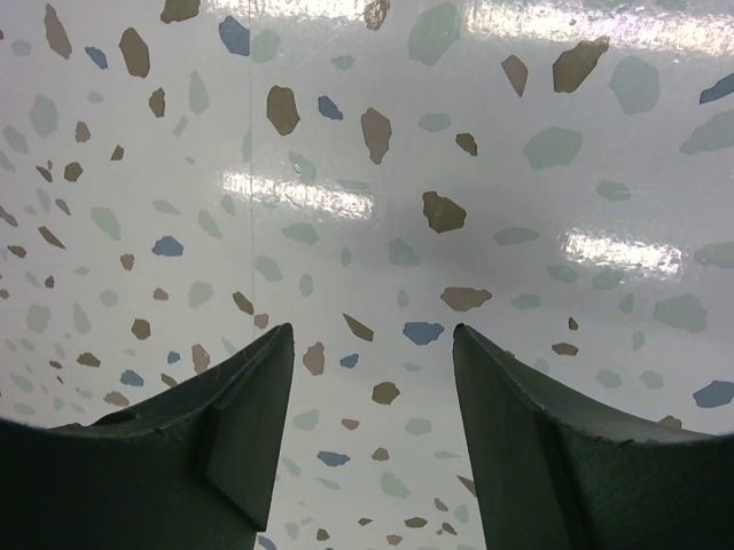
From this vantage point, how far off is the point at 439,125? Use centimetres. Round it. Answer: 17 centimetres.
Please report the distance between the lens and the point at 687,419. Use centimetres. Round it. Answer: About 19 centimetres from the camera.
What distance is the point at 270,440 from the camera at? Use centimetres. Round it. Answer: Its depth is about 12 centimetres.
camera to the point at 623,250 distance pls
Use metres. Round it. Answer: The camera is 0.17 metres from the point at 623,250.
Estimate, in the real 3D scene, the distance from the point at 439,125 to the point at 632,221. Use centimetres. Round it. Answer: 8 centimetres or so.
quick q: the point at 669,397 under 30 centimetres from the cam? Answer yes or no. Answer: Yes
